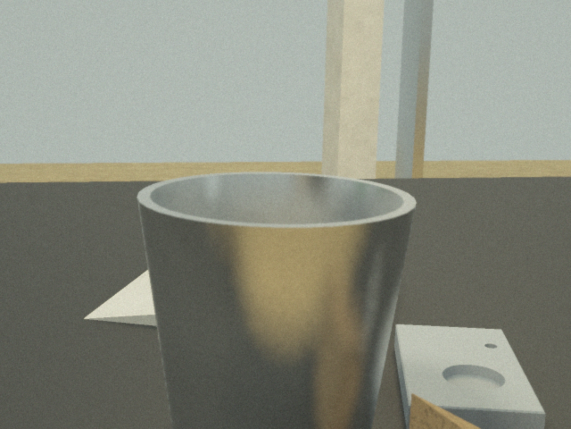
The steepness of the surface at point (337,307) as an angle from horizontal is 83 degrees.
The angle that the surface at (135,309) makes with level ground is 9 degrees.
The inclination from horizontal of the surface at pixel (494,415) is 88 degrees.
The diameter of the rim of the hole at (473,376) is 2 cm.
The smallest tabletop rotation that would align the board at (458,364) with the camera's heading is 4 degrees.
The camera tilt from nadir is 77 degrees.
